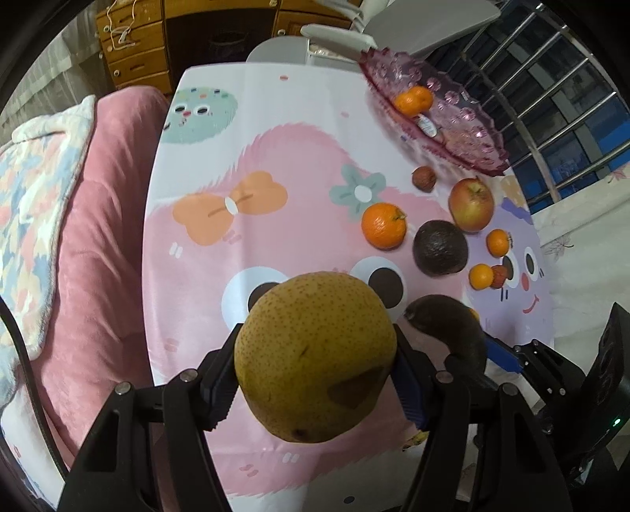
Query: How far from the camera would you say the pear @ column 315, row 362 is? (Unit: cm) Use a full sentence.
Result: The z-distance from the camera to the pear @ column 315, row 362 is 6.8 centimetres.
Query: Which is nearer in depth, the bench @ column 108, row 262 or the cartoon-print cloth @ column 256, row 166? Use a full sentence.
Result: Comparing how far the bench @ column 108, row 262 and the cartoon-print cloth @ column 256, row 166 are from the camera, the nearer is the cartoon-print cloth.
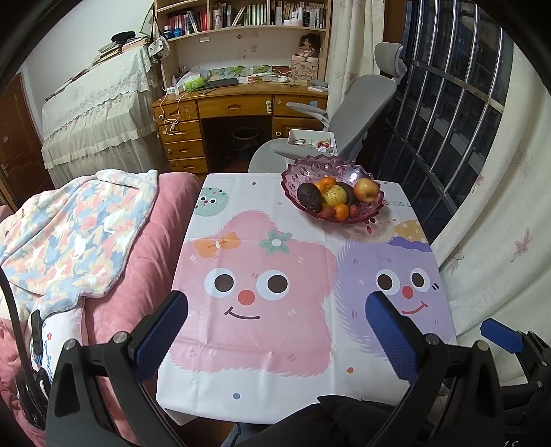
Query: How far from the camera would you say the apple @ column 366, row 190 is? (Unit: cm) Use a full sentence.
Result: The z-distance from the camera to the apple @ column 366, row 190 is 48.2 centimetres.
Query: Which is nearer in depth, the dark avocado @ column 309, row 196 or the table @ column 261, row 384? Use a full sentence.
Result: Comparing how far the dark avocado @ column 309, row 196 and the table @ column 261, row 384 are from the camera, the nearer is the table.
